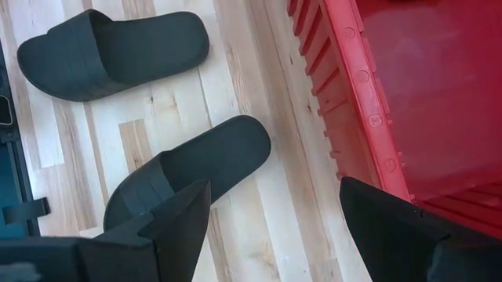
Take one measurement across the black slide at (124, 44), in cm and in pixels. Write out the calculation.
Real size ≈ 24.6 cm
Endpoints: (26, 76), (200, 20)
Size in the image = √((200 − 26)² + (76 − 20)²) = 183 px
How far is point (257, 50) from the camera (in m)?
0.381
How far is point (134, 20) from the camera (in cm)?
35.2
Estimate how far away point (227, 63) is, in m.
0.379
